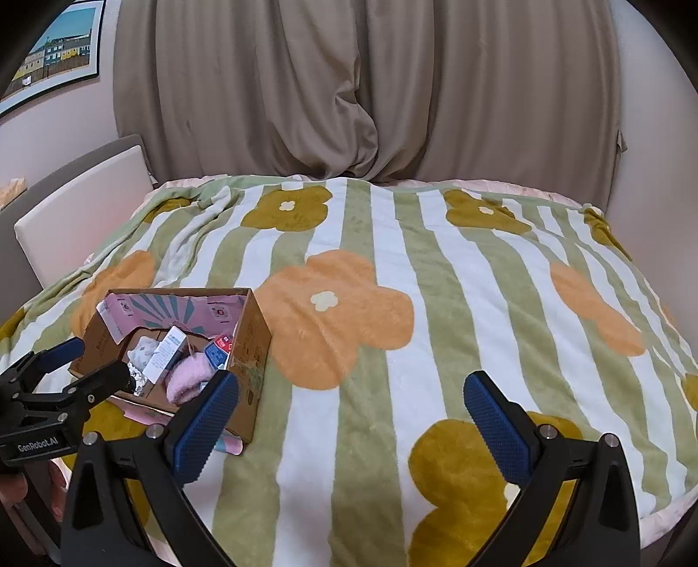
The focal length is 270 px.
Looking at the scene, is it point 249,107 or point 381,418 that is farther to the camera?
point 249,107

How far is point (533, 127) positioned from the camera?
657 millimetres

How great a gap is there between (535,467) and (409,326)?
333 millimetres

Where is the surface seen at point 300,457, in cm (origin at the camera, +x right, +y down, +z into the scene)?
(-5.5, 18.5, 25.7)

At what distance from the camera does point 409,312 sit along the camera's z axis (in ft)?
1.290

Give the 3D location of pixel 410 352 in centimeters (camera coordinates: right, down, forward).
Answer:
(8.6, 8.2, 35.8)

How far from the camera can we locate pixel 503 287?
388mm

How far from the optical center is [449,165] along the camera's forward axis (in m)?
0.872

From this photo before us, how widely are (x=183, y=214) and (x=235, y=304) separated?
0.481m

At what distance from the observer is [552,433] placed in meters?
0.057

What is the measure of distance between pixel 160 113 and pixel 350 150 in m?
0.926

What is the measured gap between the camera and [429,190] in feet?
2.454

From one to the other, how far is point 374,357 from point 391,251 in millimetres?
257

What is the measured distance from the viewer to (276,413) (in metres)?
0.301

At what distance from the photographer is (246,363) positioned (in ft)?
0.923

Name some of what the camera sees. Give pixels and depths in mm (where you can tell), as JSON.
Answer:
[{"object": "white headboard panel", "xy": [79, 210]}, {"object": "striped blanket", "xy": [393, 305], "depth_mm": 405}]

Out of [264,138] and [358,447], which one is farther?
[264,138]

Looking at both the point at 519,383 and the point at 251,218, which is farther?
the point at 251,218
